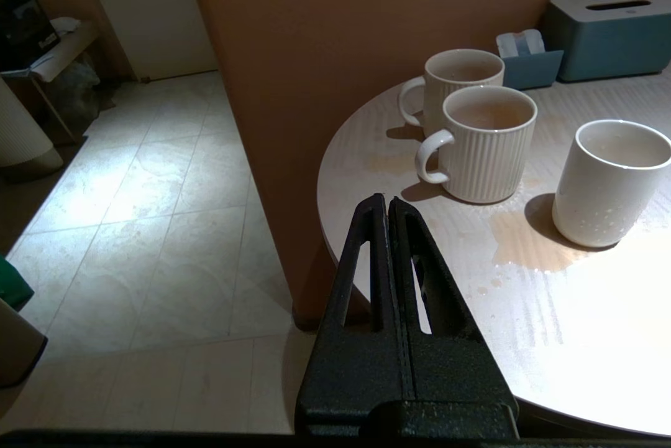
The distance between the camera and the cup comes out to 13 inches.
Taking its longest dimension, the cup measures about 5 inches.
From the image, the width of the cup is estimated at 3 inches.
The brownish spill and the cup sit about 4 inches from each other.
